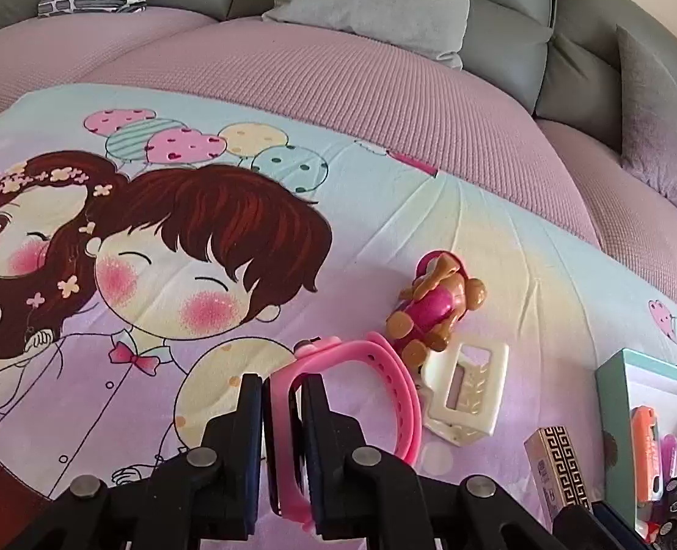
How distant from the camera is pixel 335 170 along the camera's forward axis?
0.29 m

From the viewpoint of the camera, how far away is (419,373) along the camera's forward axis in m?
0.17

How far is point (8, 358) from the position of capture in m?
0.13

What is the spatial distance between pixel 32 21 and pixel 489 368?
1.24 metres

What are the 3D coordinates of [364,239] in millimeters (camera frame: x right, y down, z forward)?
(17, -23, 246)

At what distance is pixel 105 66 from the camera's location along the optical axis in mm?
409

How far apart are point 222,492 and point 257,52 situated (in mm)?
561

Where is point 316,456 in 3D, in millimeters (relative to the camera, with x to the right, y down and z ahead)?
(-4, 40, 77)

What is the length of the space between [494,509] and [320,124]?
37.0 centimetres

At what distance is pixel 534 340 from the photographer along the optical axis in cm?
23.1

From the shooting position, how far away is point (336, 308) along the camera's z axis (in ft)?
0.67

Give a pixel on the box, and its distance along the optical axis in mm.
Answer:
[561,459], 138 mm

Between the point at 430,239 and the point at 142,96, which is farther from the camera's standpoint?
the point at 142,96

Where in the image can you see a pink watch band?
(393, 387)

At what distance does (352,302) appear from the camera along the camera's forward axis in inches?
8.29

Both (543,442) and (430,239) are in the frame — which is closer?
(543,442)

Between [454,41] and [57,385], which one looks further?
[454,41]

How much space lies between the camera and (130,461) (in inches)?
5.03

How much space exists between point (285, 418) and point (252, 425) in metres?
0.02
